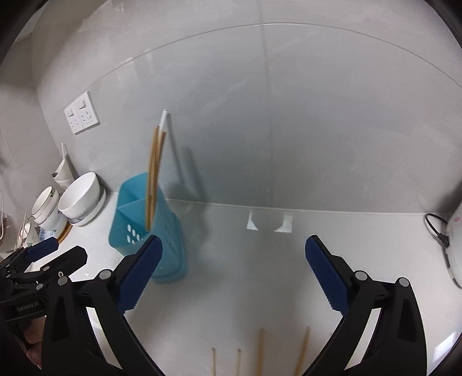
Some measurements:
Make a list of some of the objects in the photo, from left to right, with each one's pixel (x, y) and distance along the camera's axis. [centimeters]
blue plastic utensil holder: [128, 232]; 26.2 cm
wooden chopstick: [153, 151]; 24.2 cm
wooden chopstick: [159, 148]; 24.4 cm

